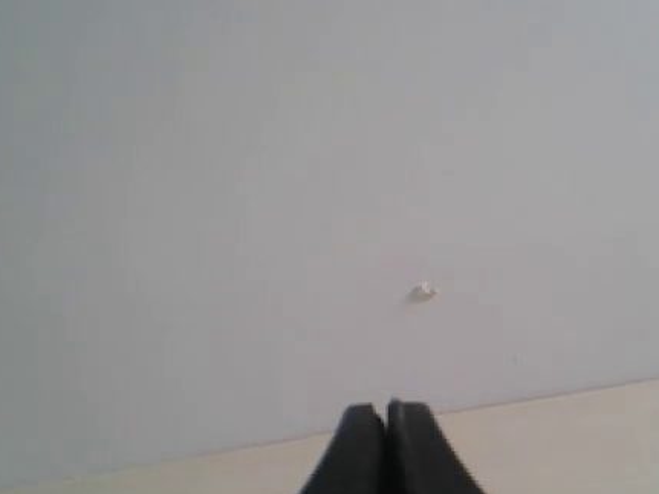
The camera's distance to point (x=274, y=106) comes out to 642 mm.
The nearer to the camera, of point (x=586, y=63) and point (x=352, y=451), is point (x=352, y=451).
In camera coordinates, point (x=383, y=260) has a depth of 686 mm.
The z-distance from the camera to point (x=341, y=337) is 699 mm.
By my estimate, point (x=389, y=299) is 695 mm from the camera.
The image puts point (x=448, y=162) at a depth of 669 mm.
